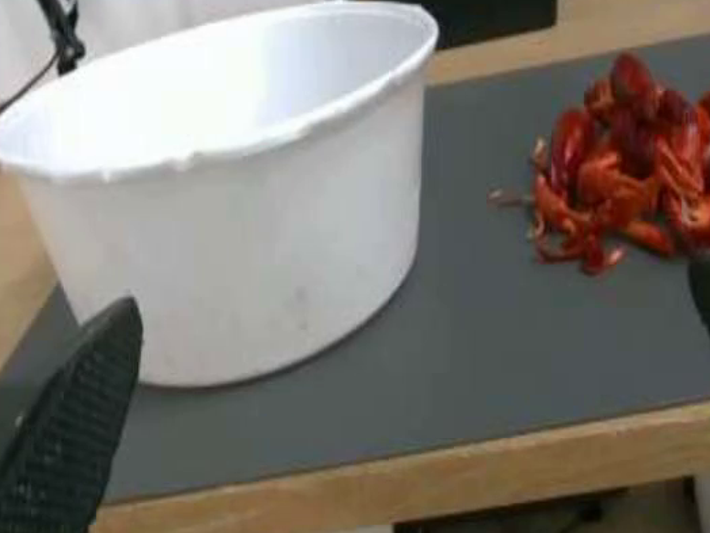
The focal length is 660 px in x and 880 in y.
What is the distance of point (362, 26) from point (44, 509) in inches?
14.24

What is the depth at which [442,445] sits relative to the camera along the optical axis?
10.14 inches

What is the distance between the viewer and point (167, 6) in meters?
0.864

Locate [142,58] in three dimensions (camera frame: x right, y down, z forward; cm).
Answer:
(-13.6, -10.0, 42.0)

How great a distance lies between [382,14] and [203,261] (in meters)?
0.194

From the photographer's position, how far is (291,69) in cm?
44.3

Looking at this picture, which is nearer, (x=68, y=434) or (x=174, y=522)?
(x=68, y=434)

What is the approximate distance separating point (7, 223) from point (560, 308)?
433mm

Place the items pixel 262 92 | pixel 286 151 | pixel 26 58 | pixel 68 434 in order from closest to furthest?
1. pixel 68 434
2. pixel 286 151
3. pixel 262 92
4. pixel 26 58

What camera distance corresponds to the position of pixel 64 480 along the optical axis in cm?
8.3

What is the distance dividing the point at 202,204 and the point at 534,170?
0.886 feet

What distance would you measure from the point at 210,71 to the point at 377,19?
11.9cm

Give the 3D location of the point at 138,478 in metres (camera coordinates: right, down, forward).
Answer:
(-0.087, 0.063, 0.266)

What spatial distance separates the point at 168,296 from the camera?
268 mm

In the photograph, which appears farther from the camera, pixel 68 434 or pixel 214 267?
pixel 214 267

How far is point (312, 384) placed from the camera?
11.81 inches

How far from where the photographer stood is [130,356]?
10.4cm

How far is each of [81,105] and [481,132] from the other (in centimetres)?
29.1

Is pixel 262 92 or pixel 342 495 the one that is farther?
pixel 262 92

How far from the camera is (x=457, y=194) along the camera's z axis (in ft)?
1.432

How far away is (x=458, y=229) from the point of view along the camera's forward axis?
400 millimetres

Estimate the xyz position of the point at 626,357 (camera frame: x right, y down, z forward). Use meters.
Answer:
(0.116, 0.029, 0.282)

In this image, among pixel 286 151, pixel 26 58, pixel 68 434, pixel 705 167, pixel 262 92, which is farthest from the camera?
pixel 26 58
